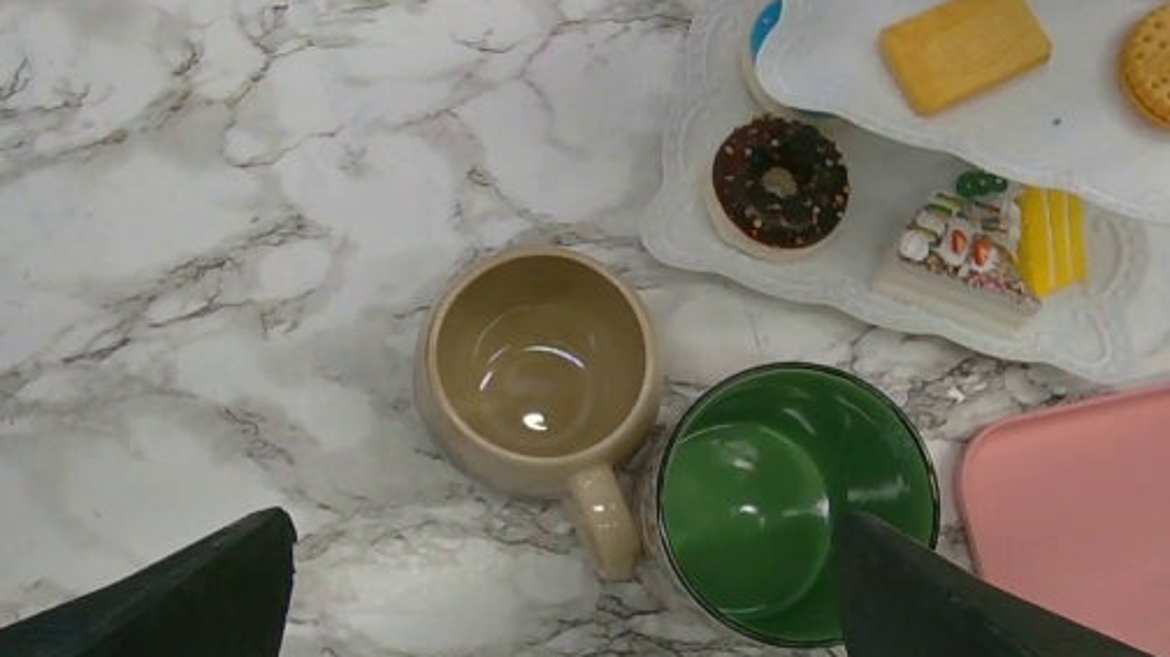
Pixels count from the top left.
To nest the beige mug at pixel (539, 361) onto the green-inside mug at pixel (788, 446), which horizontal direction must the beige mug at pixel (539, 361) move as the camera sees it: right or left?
right

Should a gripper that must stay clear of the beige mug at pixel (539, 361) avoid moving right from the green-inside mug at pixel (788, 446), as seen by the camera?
no

